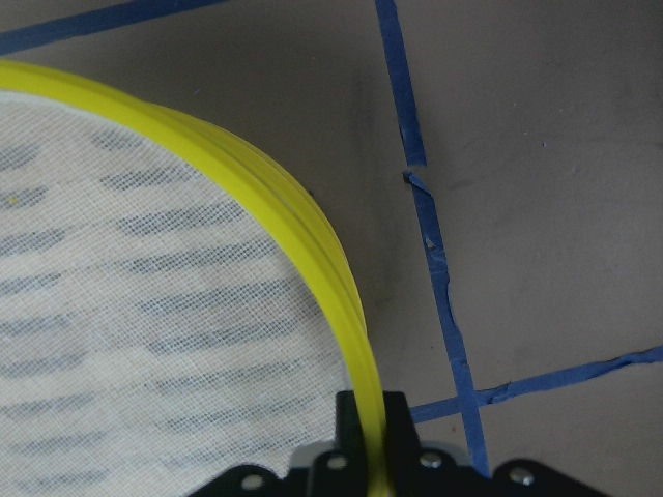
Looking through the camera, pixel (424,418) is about 26.9 cm away.
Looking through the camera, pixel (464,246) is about 25.5 cm away.
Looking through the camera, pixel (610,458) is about 27.8 cm away.
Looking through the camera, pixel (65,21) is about 23.0 cm away.
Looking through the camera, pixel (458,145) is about 24.6 cm away.
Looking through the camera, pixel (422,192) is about 24.9 cm away.
